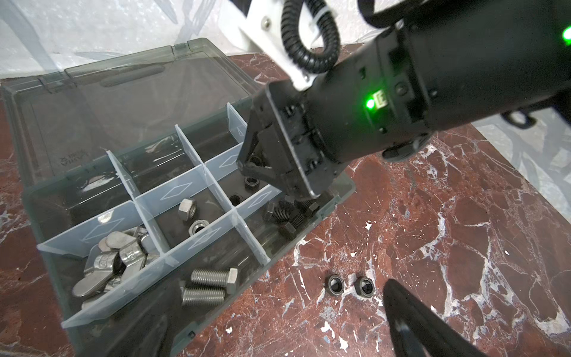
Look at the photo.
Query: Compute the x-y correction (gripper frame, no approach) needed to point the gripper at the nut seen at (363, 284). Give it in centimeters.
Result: right 10.2cm, then down 13.9cm
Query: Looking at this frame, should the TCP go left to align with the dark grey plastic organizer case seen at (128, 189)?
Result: yes
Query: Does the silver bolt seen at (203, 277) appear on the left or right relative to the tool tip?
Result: left
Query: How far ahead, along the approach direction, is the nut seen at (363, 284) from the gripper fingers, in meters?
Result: roughly 0.108m
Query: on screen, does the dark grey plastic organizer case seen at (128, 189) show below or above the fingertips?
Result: above
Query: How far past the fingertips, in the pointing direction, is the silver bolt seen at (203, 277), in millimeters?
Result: roughly 85mm
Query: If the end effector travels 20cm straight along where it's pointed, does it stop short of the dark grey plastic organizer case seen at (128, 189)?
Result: no
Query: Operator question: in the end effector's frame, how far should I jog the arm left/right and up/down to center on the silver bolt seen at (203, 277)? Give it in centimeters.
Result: left 8.4cm, then down 9.4cm
